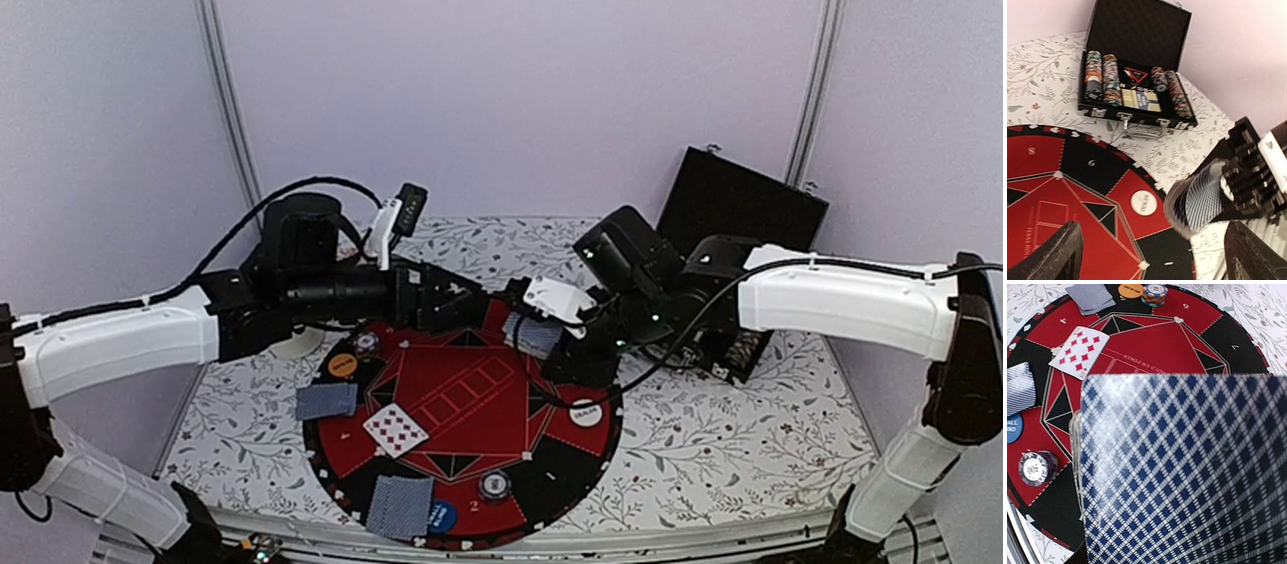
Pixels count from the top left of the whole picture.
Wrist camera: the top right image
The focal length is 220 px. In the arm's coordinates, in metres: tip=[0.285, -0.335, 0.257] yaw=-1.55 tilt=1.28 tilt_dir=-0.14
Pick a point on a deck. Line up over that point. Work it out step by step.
Deck: pixel (1203, 196)
Going straight down, the gripper lands at: (1074, 270)
Offset right in the image ≈ 0.063 m
Offset up in the image ≈ 0.048 m
Image right, in the arm's axes = (cos(yaw), sin(yaw)) = (cos(-1.55), sin(-1.55)) = (0.021, -1.000)
Image up, in the arm's axes = (-sin(yaw), cos(yaw)) = (1.000, 0.021)
Move = offset right × image right + offset up × image up = 0.063 × (0.021, -1.000) + 0.048 × (1.000, 0.021) = (0.049, -0.062) m
Target = tip + move = (0.285, -0.335) + (0.049, -0.062) = (0.334, -0.397) m
Distance to move = √(0.049² + (-0.062)²) = 0.079 m
Already lined up (within 0.02 m)? 0.079 ≥ 0.02, so no
